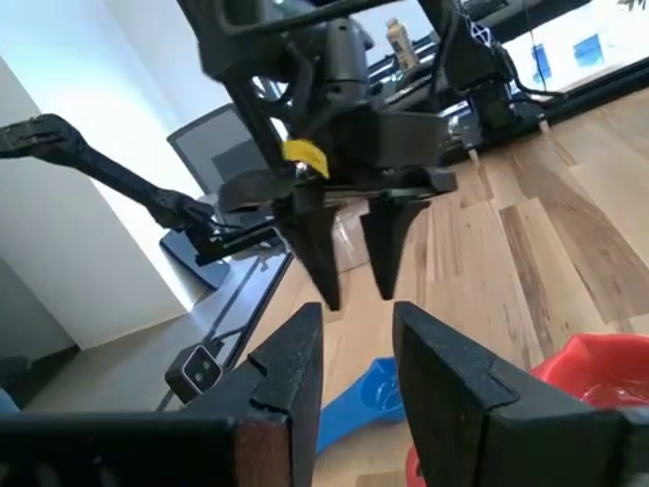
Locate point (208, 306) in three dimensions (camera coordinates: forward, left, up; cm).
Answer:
(325.8, 85.9, -46.8)

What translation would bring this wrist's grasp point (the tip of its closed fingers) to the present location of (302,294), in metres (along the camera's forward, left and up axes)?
(0.473, 0.039, -0.048)

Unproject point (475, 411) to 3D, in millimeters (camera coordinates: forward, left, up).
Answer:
(63, -22, -24)

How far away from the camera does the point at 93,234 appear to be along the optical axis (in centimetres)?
309.4

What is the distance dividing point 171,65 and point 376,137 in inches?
140.21

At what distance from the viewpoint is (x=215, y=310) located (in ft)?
10.200

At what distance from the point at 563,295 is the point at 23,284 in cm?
399.6

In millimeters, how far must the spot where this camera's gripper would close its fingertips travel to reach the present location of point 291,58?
217

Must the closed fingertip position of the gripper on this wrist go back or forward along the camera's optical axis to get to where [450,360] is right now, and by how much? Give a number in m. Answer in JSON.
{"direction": "back", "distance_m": 0.035}

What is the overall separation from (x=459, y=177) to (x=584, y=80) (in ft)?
0.922

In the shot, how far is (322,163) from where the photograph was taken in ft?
0.959

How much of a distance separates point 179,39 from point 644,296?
3587 millimetres

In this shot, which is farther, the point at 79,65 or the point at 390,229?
the point at 79,65

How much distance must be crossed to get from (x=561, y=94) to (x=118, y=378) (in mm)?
3013

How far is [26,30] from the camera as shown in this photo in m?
2.785

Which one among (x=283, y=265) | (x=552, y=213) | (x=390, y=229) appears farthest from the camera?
(x=283, y=265)

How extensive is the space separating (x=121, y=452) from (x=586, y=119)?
2.405 ft

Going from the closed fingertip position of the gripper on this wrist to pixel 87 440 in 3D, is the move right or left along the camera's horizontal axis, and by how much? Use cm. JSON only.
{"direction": "left", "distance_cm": 2.9}

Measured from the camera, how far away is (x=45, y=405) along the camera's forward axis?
10.112 feet

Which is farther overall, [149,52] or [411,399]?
[149,52]

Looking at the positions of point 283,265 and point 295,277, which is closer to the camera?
point 295,277

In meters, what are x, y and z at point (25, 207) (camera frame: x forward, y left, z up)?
(3.066, 2.116, 0.253)

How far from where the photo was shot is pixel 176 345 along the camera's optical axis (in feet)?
9.555

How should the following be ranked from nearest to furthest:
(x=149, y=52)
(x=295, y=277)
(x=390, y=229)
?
(x=390, y=229)
(x=295, y=277)
(x=149, y=52)

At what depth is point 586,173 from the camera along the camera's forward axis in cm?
49.5

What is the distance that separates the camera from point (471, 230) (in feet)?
1.665

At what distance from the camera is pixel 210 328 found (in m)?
2.897
